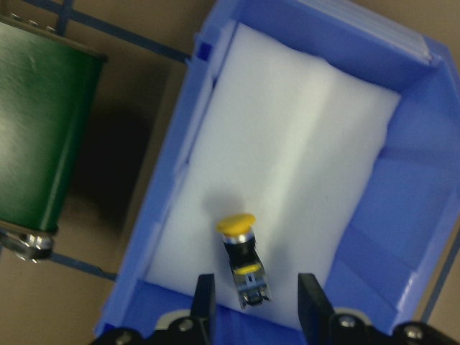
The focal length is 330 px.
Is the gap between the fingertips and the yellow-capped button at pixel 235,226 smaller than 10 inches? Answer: yep
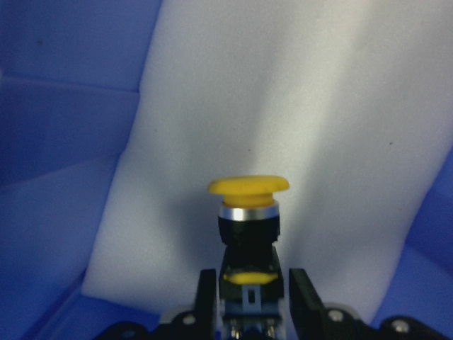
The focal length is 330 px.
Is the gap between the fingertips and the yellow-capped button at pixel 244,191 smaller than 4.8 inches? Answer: yep
